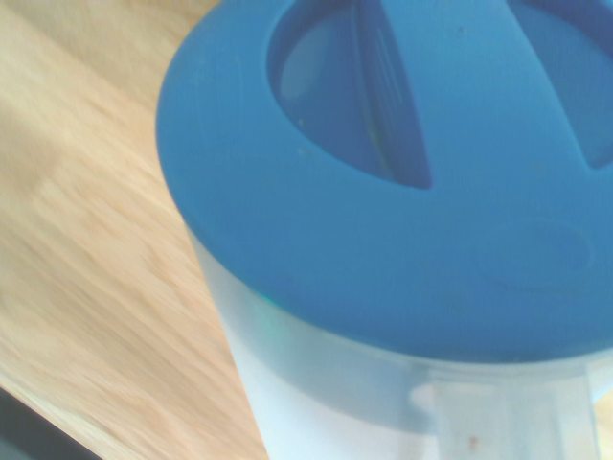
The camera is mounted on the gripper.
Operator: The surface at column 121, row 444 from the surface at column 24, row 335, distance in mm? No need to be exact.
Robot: The surface at column 24, row 335 lies at a distance from the surface at column 121, row 444 of about 95 mm.
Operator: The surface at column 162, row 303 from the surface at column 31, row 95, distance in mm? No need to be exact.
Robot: The surface at column 31, row 95 lies at a distance from the surface at column 162, row 303 of about 175 mm.
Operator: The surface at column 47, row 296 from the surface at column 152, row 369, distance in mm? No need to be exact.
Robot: The surface at column 152, row 369 lies at a distance from the surface at column 47, row 296 of about 86 mm.
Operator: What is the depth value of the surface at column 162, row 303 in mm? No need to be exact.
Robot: The estimated depth of the surface at column 162, row 303 from the camera is 393 mm.
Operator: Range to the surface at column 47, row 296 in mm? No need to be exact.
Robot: Judging by eye, the surface at column 47, row 296 is 390 mm from the camera.
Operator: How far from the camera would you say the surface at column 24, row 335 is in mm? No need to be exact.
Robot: In camera coordinates, the surface at column 24, row 335 has a depth of 385 mm.
